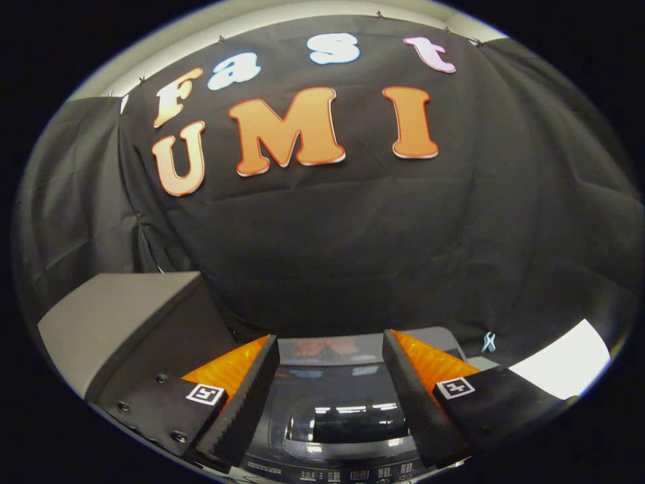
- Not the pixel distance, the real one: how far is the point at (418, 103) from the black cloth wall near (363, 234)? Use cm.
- The vector from the point at (418, 103) to the black cloth wall near (363, 234) has a length of 58.8 cm.
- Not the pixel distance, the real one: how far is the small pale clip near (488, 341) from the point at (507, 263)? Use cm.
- The vector from the small pale clip near (488, 341) to the point at (507, 263) has a length of 54.6 cm.
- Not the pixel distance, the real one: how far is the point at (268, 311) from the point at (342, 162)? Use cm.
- The vector from the point at (268, 311) to the point at (342, 162) has a length of 79.5 cm.
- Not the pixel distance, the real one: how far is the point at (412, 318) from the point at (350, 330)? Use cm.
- The vector from the point at (412, 318) to the point at (350, 330) has a length of 29.0 cm.
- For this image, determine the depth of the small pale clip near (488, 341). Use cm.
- The small pale clip near (488, 341) is at a depth of 82.4 cm.
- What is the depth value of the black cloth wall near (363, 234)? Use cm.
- The photo places the black cloth wall near (363, 234) at a depth of 75.7 cm.
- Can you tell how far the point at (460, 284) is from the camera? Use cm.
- The point at (460, 284) appears at a camera distance of 78.2 cm.
